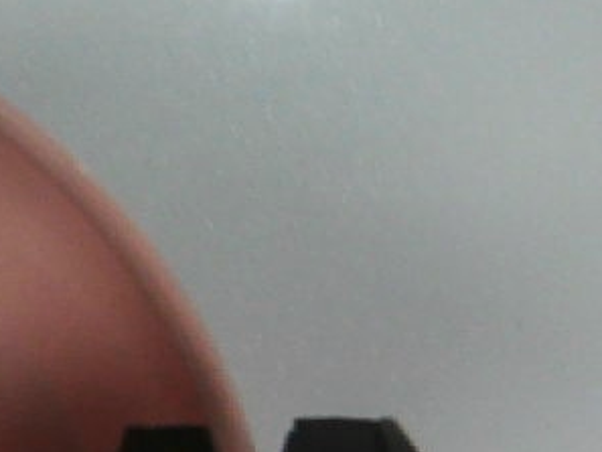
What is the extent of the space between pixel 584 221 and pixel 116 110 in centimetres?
13.7

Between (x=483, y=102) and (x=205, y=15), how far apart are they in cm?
8.6

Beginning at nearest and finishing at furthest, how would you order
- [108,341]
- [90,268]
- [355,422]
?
[355,422], [108,341], [90,268]

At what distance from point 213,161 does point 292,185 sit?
24 mm

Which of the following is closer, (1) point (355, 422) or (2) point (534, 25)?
(1) point (355, 422)

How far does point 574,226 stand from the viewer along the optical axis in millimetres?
273

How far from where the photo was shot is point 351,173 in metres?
0.281

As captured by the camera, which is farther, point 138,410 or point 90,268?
point 90,268

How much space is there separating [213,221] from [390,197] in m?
0.050

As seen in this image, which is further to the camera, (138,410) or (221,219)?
(221,219)

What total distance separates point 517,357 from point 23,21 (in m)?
0.177

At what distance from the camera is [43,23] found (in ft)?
0.989

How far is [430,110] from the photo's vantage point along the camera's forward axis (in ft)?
0.934

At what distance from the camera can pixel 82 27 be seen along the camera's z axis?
300 millimetres

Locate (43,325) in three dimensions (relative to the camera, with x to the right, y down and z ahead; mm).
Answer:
(-39, 15, 149)

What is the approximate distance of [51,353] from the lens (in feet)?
0.492

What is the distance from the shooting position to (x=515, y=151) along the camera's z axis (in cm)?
28.0

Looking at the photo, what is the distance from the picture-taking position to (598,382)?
0.262 m

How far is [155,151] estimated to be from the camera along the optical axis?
28.7 cm

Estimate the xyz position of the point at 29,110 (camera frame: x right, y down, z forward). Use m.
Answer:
(-0.081, -0.035, 0.294)

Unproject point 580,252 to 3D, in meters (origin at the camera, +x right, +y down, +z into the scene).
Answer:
(0.075, 0.007, 0.271)

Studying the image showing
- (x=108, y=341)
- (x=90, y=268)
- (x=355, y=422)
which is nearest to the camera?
(x=355, y=422)

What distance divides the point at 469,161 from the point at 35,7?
0.459 feet
